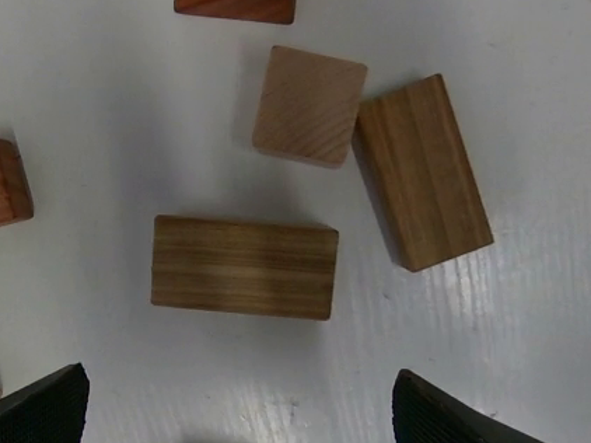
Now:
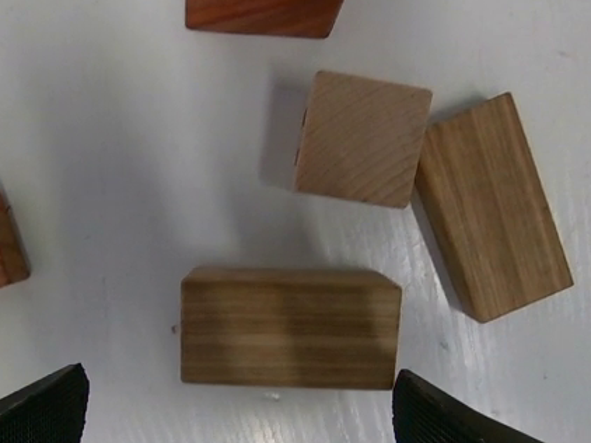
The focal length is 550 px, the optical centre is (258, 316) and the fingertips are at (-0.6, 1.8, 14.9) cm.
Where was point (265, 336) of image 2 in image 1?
[222, 267]
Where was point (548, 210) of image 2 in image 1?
[472, 176]
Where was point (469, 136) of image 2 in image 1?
[405, 109]
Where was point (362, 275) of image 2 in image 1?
[306, 220]
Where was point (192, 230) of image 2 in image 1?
[170, 180]
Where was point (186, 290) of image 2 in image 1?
[158, 224]
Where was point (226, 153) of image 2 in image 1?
[203, 115]
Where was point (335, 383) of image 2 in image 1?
[279, 311]
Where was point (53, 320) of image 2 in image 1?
[51, 255]
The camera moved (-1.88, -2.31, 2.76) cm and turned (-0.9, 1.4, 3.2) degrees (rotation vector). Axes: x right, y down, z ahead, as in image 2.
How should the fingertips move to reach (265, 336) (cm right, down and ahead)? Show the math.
Same point in image 1: (222, 267)
Lens distortion: small
With the camera's turn undone = (222, 267) rotated by (0.9, -1.4, -3.2) degrees = (205, 261)
Parallax in y = 261 - 336 = -75 px
Pixels from centre = 261 - 316 = -55 px
Depth = (focal length * move down - pixels from centre * move ahead) / parallax = (550 * (-2.31) - (-55) * 2.76) / (-75) = (-1270.5 - (-151.8)) / (-75) = -1118.7 / (-75) = 14.9 cm
Right of the camera = (x - centre x) * depth / focal length = (265 - 258) * 14.9 / 550 = 0.2 cm
Down from the camera = (y - centre y) * depth / focal length = (336 - 316) * 14.9 / 550 = 0.5 cm
Offset = (right, down, depth) - fingertips = (0.2, 0.5, 14.9) - (-0.6, 1.8, 14.9) = (0.8, -1.3, 0.0) cm
Would closing now pinch that exact spot? maybe
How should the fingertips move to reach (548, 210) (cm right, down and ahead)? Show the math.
Same point in image 1: (472, 176)
Lens distortion: small
With the camera's turn undone = (472, 176) rotated by (0.9, -1.4, -3.2) degrees = (449, 157)
Parallax in x = 449 - 548 = -99 px
Pixels from centre = 449 - 258 = 191 px
Depth = (focal length * move right - pixels from centre * move ahead) / parallax = (550 * (-1.88) - 191 * 2.76) / (-99) = (-1034 - 527.16) / (-99) = -1561.16 / (-99) = 15.8 cm
Right of the camera = (x - centre x) * depth / focal length = (548 - 258) * 15.8 / 550 = 8.3 cm
Down from the camera = (y - centre y) * depth / focal length = (210 - 316) * 15.8 / 550 = -3.0 cm
Offset = (right, down, depth) - fingertips = (8.3, -3.0, 15.8) - (-0.6, 1.8, 14.9) = (8.9, -4.8, 0.9) cm
Would closing now pinch that exact spot? no
